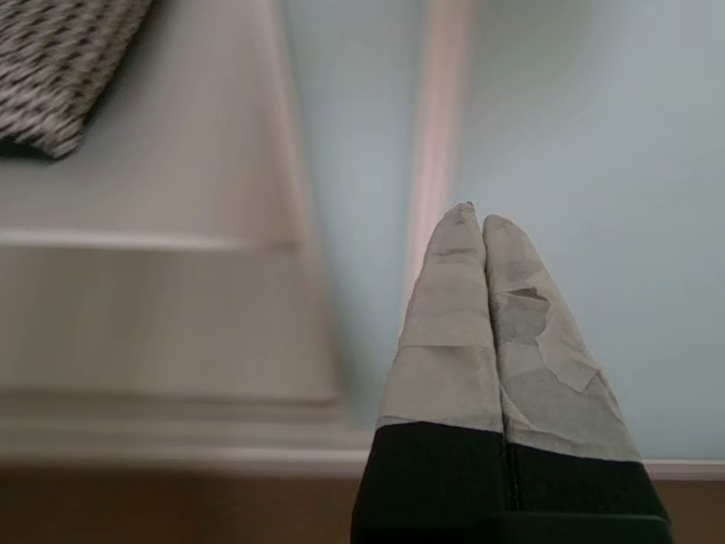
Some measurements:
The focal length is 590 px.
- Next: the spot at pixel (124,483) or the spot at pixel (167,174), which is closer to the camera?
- The spot at pixel (167,174).
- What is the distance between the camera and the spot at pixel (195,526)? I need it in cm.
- 96.4 cm.
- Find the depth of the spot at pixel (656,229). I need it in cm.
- 40.8 cm.
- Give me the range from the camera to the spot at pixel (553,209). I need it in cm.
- 39.5 cm.
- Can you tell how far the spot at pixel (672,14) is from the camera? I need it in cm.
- 26.6 cm.
